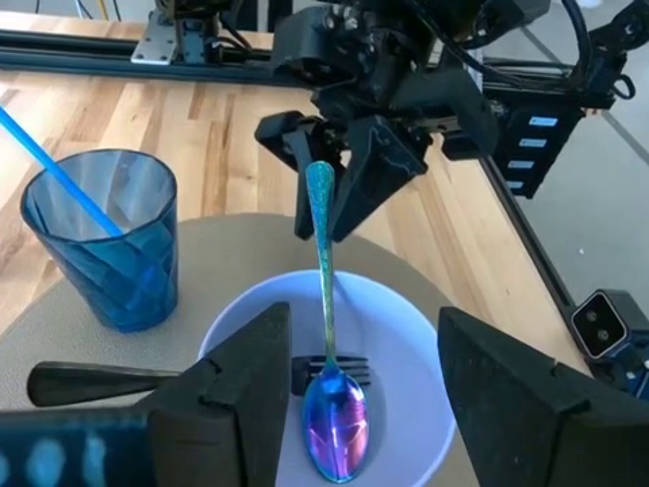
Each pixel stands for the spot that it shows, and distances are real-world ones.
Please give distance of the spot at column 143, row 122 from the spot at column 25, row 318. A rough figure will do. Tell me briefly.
Just about 28 cm.
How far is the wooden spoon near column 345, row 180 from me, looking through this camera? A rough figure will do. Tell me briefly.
I can't see the wooden spoon here.
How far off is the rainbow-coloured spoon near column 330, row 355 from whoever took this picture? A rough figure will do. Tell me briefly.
I'd estimate 29 cm.
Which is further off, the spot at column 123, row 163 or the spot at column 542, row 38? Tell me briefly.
The spot at column 542, row 38 is the farther one.
